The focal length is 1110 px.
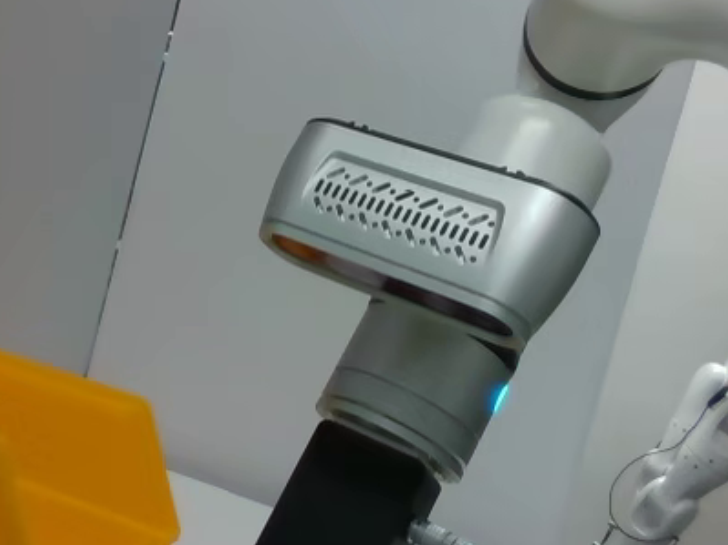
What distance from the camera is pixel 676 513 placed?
1.925m

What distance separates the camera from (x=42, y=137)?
75.2 cm

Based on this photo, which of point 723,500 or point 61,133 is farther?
point 723,500

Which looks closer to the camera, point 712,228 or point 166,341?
point 166,341

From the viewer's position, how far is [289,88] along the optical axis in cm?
88.6

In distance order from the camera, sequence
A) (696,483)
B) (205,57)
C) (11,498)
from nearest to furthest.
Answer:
(11,498)
(205,57)
(696,483)

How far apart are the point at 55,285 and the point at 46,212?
0.068 metres

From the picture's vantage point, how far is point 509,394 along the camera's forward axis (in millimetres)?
862

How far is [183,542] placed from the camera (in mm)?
732

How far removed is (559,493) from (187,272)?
1.116ft

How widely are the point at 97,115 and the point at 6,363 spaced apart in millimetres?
299

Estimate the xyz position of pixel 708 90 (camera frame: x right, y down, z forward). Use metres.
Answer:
(0.739, -0.394, 2.489)

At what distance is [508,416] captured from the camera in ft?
2.831

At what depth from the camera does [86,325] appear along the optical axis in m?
0.899

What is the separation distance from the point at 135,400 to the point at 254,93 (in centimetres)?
39.2

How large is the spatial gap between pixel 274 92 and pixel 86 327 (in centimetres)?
24.6

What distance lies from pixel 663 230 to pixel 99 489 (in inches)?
83.71

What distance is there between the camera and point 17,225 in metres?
0.751

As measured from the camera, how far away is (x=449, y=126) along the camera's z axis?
864 millimetres

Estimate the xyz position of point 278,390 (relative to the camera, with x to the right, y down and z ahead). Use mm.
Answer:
(-69, 96, 893)

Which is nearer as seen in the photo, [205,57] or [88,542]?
[88,542]

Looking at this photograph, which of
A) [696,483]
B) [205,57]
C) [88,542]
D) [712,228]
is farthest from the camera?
[712,228]

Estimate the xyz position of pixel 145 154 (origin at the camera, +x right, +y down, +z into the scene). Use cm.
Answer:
(-18.1, -9.8, 90.9)
